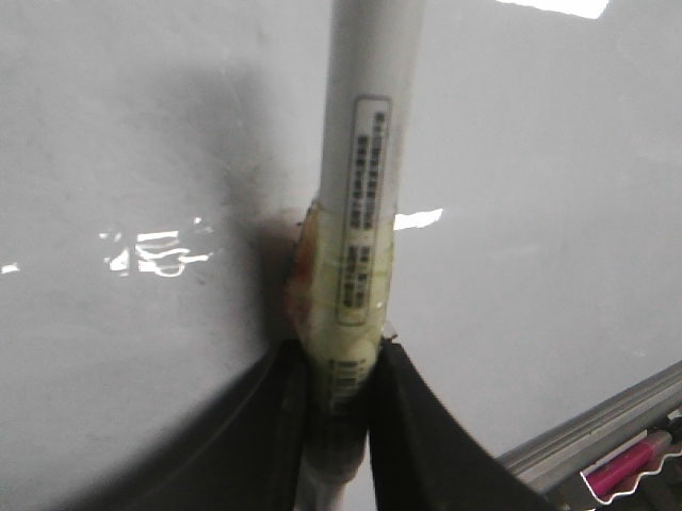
Operator: which is deeper the pen at 362,160 or pixel 487,102
Robot: Pixel 487,102
Operator: camera to pixel 361,296 distance pls
In centimeters, please. Roughly is fine.
Robot: Approx. 9cm
Operator: distance from pixel 167,203 to the pen at 362,160 (centimeters)? Roughly is fine.
Robot: Approx. 3cm
Operator: Find the distance between pixel 167,203 and the camera. In centimeters, please. Roughly is fine.
Robot: Approx. 9cm
Operator: Tell me how far it is between pixel 115,172 and pixel 338,30. In centimeters, please. Roughly is fine.
Robot: Approx. 4cm
Operator: Pixel 115,172 is how far from the camera (centimeters)? Roughly is fine.
Robot: Approx. 8cm
Operator: At what distance from the camera does pixel 360,433 appear (centimeters)? Roughly is fine.
Robot: Approx. 10cm
